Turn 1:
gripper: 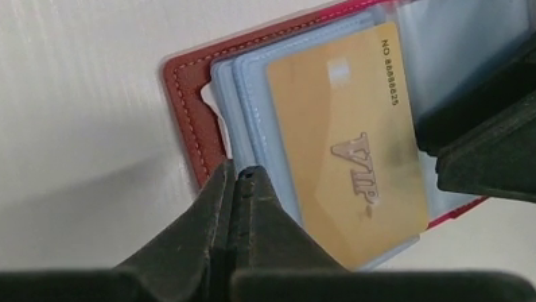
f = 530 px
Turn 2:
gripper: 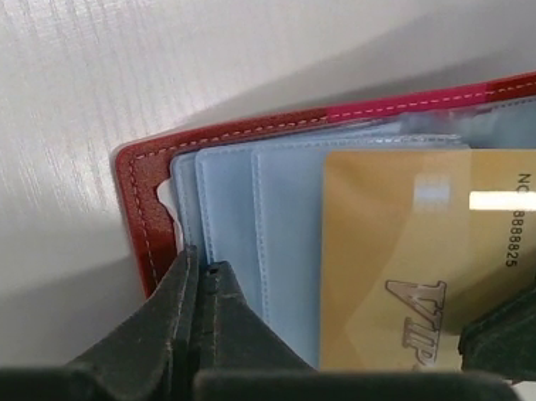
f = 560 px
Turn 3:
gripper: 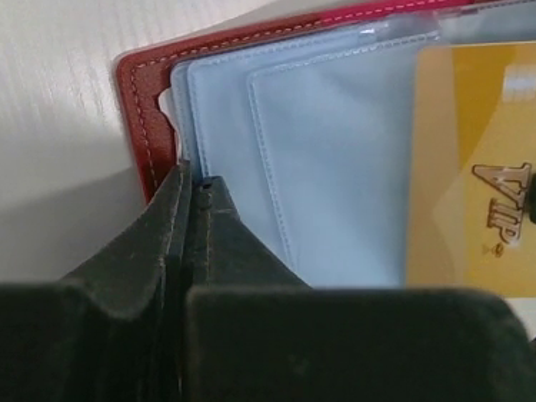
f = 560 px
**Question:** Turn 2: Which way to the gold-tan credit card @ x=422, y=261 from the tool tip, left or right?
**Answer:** Right

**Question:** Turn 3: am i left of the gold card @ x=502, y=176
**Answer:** Yes

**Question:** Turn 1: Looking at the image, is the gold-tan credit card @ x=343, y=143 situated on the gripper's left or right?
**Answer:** Right

